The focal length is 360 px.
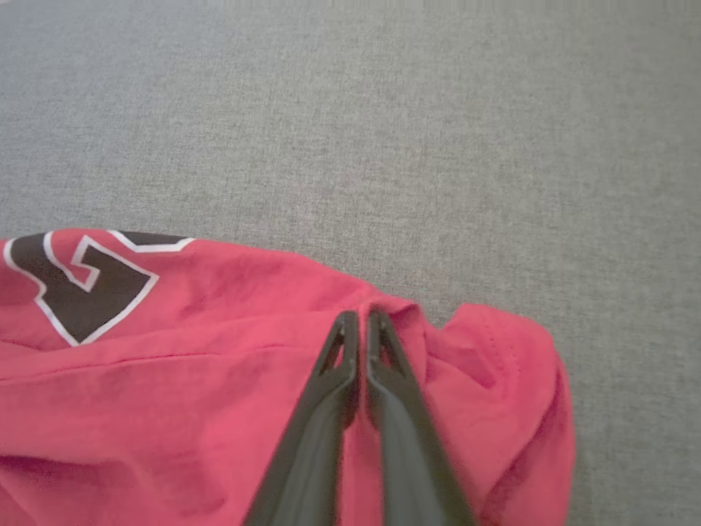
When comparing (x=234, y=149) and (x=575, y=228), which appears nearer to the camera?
(x=575, y=228)

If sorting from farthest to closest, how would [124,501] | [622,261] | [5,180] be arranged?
[5,180] > [622,261] > [124,501]

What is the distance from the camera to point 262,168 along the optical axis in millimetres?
173

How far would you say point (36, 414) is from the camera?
0.127 m

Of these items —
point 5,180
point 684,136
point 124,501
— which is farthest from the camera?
point 5,180

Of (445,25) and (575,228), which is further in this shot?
(445,25)

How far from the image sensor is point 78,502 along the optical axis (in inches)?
4.79

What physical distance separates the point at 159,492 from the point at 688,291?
0.214 m

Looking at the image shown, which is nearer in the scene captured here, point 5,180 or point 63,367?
point 63,367

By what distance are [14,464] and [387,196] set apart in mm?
179

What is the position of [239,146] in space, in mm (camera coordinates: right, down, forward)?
(-54, -56, 179)

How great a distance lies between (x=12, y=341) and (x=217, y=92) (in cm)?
15.0

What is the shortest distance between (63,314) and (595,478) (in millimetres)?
212

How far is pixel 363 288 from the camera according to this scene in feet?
0.451

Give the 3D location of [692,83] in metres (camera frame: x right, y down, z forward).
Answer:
(0.172, -0.091, 0.178)

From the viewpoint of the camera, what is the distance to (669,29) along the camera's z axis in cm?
19.7

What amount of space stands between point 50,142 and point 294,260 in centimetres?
16.1

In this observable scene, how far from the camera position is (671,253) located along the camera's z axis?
0.143m

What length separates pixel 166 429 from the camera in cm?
12.5

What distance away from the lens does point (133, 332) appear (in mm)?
141

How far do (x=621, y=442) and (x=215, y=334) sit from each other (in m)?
0.152

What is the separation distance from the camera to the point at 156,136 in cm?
18.8

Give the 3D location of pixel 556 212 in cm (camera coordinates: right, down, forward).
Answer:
(8.8, -2.1, 15.3)
